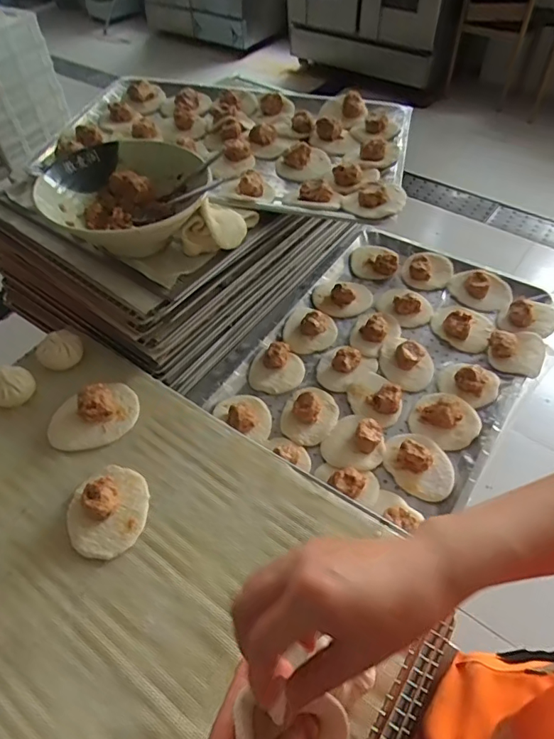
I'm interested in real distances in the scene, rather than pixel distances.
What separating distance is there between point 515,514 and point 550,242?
2.197 meters

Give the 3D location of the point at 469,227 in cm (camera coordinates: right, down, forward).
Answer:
(84.1, -62.1, 212.7)

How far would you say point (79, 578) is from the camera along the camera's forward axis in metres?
0.487

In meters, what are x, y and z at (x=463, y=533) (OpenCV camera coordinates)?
(0.108, 0.096, 0.283)

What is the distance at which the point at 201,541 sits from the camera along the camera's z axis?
51.2 cm

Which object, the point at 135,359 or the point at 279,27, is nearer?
the point at 135,359

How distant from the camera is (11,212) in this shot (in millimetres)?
690

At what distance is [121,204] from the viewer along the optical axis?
64.5 centimetres

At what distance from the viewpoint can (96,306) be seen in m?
0.635

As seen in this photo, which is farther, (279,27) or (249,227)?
(279,27)

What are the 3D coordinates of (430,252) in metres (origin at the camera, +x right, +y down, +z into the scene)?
(0.288, -0.220, 0.919)

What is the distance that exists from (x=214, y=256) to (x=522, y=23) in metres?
2.052

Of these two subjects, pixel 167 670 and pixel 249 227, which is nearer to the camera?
pixel 167 670

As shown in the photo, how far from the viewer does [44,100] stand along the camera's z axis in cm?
205.9

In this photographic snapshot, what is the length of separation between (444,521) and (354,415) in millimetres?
416

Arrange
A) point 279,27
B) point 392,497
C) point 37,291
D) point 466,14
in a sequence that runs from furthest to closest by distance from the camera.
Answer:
point 279,27
point 466,14
point 37,291
point 392,497

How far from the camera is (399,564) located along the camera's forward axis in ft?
0.903

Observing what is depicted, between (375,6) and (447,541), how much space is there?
7.683 ft

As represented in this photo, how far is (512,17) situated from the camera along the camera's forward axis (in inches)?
74.14

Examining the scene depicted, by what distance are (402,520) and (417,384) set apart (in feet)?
0.767

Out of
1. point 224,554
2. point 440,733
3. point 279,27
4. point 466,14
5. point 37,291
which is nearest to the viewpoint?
point 440,733

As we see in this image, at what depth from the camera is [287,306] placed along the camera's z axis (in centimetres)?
83.6

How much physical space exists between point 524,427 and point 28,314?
1520 millimetres
